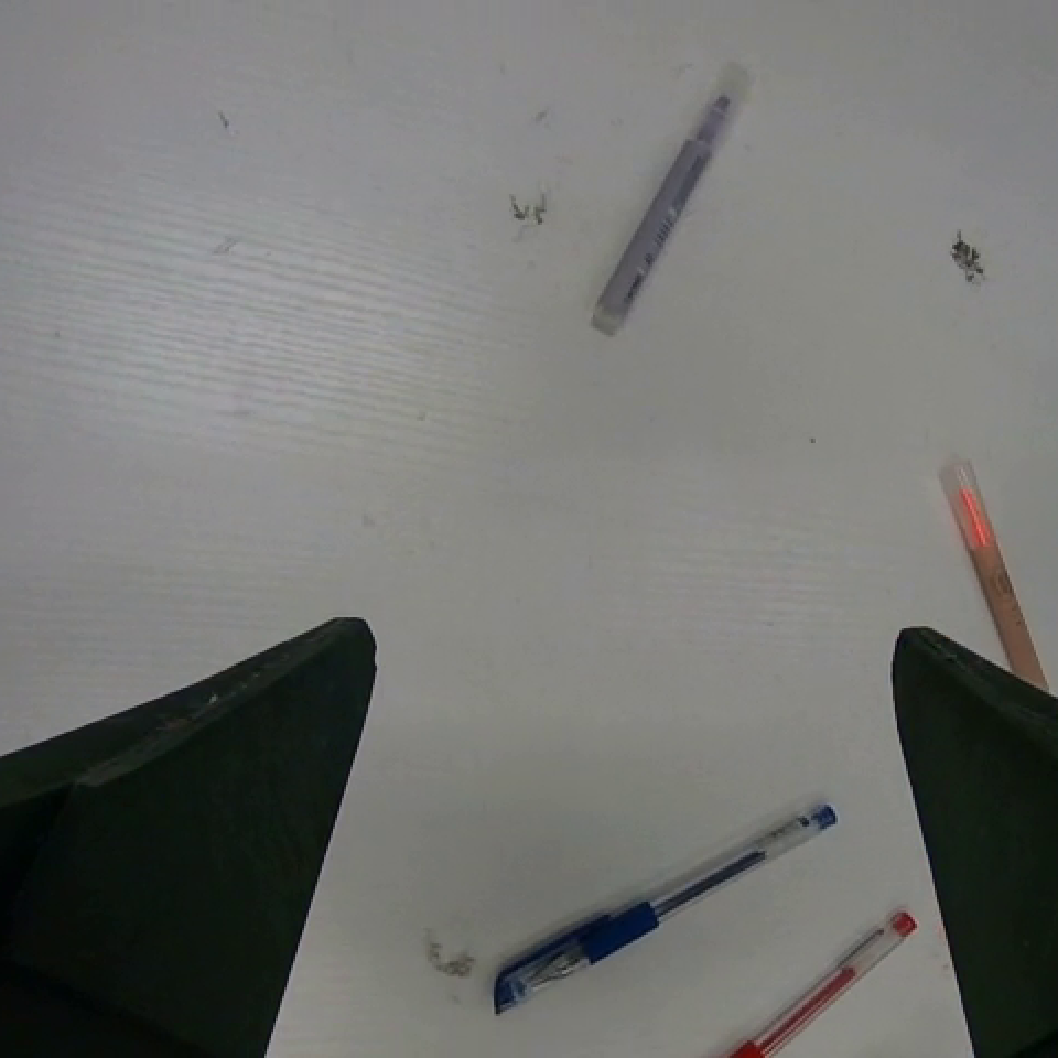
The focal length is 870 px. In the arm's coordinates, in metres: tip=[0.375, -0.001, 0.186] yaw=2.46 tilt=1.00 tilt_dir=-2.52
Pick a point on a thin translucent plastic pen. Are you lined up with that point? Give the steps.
Thin translucent plastic pen: at (611, 931)
Spot straight below the gripper: (465, 617)
Error right in the image ≈ 0.055 m
Error up in the image ≈ -0.116 m
Image right, in the arm's axes = (cos(yaw), sin(yaw)) = (cos(2.46), sin(2.46)) = (-0.777, 0.630)
Image up, in the arm's axes = (-sin(yaw), cos(yaw)) = (-0.630, -0.777)
Move = error right × image right + error up × image up = 0.055 × (-0.777, 0.630) + (-0.116) × (-0.630, -0.777) = (0.030, 0.125) m
New position = tip + move = (0.375, -0.001) + (0.030, 0.125) = (0.405, 0.124) m
Distance to move = √(0.030² + 0.125²) = 0.129 m
Lined up (within 0.02 m)? 0.129 ≥ 0.02, so no
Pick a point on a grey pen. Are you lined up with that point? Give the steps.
Grey pen: at (627, 285)
Spot straight below the gripper: (465, 617)
Error right in the image ≈ 0.057 m
Error up in the image ≈ 0.125 m
Image right, in the arm's axes = (cos(yaw), sin(yaw)) = (cos(2.46), sin(2.46)) = (-0.777, 0.630)
Image up, in the arm's axes = (-sin(yaw), cos(yaw)) = (-0.630, -0.777)
Move = error right × image right + error up × image up = 0.057 × (-0.777, 0.630) + 0.125 × (-0.630, -0.777) = (-0.123, -0.061) m
New position = tip + move = (0.375, -0.001) + (-0.123, -0.061) = (0.252, -0.062) m
Distance to move = √((-0.123)² + (-0.061)²) = 0.137 m
Lined up (within 0.02 m)? 0.137 ≥ 0.02, so no
